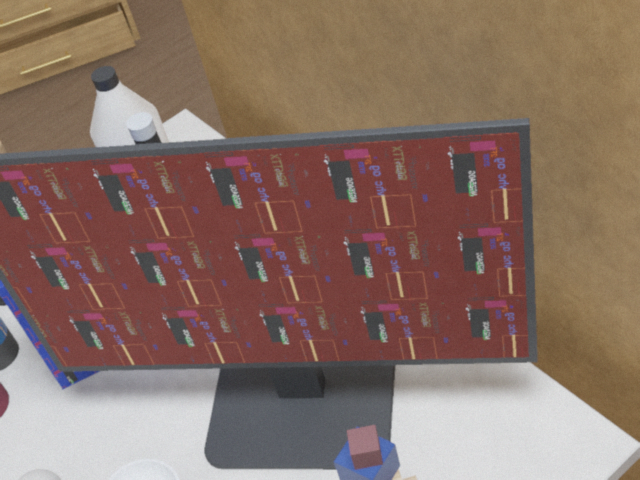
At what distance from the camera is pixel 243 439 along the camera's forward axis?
45.82 inches

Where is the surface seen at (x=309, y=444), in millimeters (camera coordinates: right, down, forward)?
(-12, 235, 1143)

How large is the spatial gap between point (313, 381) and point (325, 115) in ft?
1.287

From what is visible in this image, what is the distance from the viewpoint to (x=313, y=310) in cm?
103.9

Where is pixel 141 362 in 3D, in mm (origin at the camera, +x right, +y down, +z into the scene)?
(-206, 141, 1146)

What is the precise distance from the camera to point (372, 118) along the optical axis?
1.257 meters

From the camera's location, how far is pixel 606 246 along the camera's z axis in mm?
1018

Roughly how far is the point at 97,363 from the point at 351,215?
16.01 inches

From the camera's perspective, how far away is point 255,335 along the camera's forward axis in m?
1.083

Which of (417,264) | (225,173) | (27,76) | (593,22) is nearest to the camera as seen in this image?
(593,22)

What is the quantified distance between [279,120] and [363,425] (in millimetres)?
540

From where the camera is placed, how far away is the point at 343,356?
1096 mm

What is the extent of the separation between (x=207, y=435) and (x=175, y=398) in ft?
0.266

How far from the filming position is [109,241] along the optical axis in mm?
988

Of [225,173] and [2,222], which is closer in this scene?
[225,173]

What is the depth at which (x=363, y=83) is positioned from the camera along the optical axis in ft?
4.004

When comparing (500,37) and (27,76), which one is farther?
(27,76)

